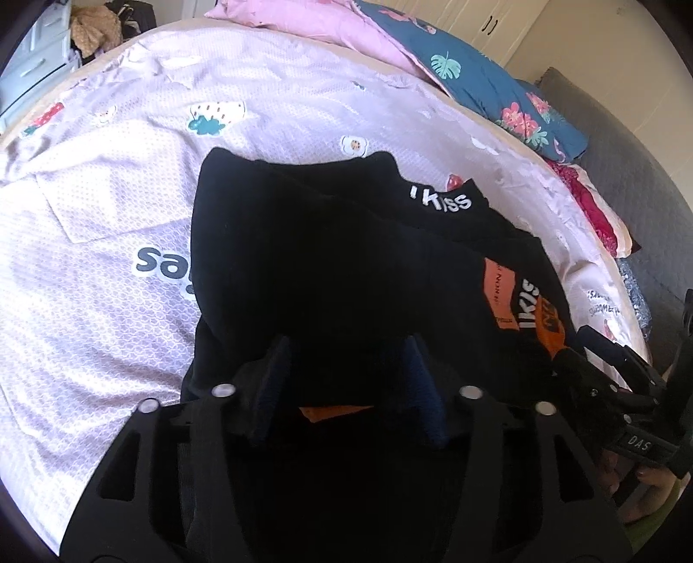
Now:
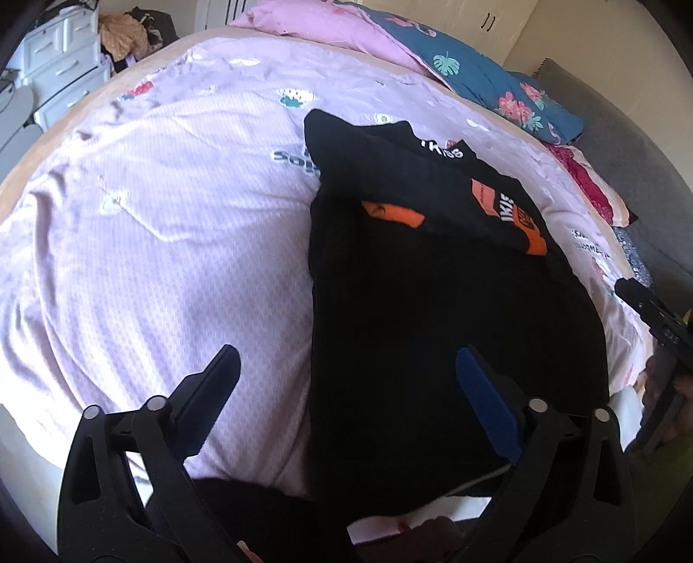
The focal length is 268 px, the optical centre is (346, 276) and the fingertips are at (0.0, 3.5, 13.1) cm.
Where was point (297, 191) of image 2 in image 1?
[163, 347]
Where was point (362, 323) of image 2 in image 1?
out of view
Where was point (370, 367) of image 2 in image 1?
out of view
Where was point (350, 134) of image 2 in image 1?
[273, 202]
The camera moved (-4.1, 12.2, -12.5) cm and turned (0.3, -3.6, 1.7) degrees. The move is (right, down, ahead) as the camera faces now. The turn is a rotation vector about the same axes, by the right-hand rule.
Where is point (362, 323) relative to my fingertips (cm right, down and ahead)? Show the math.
Match in image 1: out of view, so can't triangulate
Estimated depth: about 16.8 cm
Right of the camera = (x - centre x) * depth / focal length = (362 - 346) * 16.8 / 268 = 1.0 cm
Down from the camera = (y - centre y) * depth / focal length = (323 - 276) * 16.8 / 268 = 2.9 cm
Offset = (right, down, depth) - fingertips = (1.0, 2.9, 16.8) - (0.0, 3.5, 13.1) = (1.0, -0.6, 3.7) cm
Would the fingertips close on that exact spot? no
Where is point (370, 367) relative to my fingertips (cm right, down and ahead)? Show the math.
Match in image 1: out of view, so can't triangulate
Estimated depth: about 15.8 cm
Right of the camera: about 1.5 cm
Down from the camera: about 5.6 cm
Offset = (right, down, depth) - fingertips = (1.5, 5.6, 15.8) - (0.0, 3.5, 13.1) = (1.5, 2.1, 2.7) cm
Would the fingertips close on that exact spot? no
